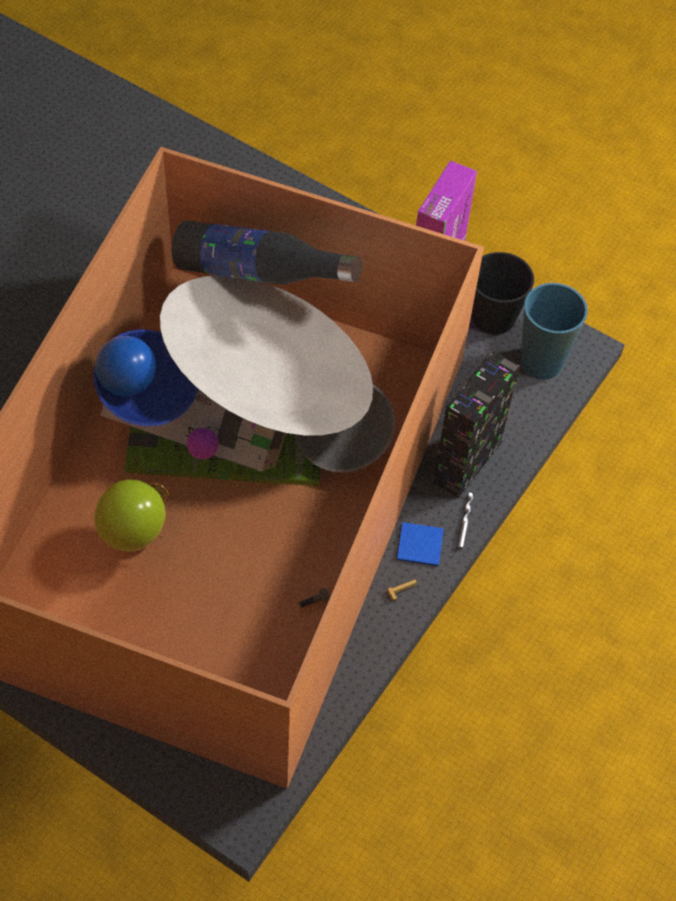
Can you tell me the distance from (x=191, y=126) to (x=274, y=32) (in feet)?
4.062

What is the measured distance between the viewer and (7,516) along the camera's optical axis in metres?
1.644

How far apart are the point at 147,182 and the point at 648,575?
1227mm

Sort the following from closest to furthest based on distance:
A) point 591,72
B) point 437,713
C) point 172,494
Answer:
point 172,494
point 437,713
point 591,72

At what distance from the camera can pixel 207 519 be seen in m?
1.732

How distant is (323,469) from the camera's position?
177.5cm

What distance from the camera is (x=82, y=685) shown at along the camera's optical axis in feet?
5.043

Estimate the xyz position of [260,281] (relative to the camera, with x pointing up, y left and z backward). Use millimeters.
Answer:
(198, 91, -1737)

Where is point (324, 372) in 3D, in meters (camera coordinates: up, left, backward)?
(0.092, 0.016, -1.758)

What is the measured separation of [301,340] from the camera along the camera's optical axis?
1.783 m

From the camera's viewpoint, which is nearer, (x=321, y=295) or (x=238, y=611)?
(x=238, y=611)

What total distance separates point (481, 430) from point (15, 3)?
2.020 metres

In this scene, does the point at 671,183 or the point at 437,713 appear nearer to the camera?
the point at 437,713

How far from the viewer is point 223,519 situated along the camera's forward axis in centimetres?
173.3

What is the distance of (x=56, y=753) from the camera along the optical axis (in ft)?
7.651

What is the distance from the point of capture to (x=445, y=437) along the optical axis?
1.684 m

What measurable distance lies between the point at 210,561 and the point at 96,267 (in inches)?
14.04
